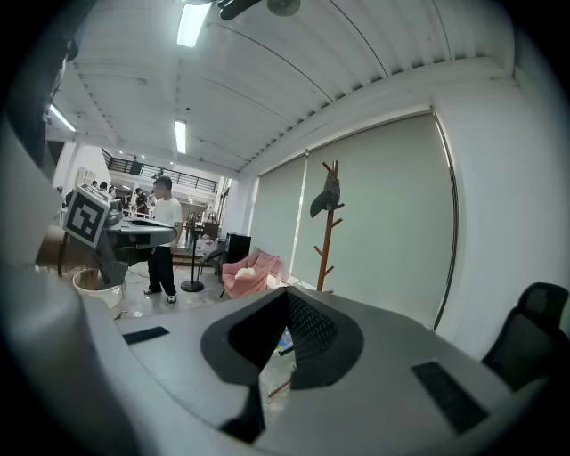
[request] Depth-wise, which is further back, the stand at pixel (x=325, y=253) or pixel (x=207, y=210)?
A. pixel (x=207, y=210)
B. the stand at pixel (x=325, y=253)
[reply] A. pixel (x=207, y=210)
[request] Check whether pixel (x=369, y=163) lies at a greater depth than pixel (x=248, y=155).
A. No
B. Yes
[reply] A. No
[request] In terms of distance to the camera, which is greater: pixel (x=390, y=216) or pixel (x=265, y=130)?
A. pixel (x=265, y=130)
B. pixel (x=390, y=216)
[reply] A. pixel (x=265, y=130)
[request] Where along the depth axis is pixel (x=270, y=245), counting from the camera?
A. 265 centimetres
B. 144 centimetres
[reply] A. 265 centimetres
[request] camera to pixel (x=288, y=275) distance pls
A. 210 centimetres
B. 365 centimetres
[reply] A. 210 centimetres
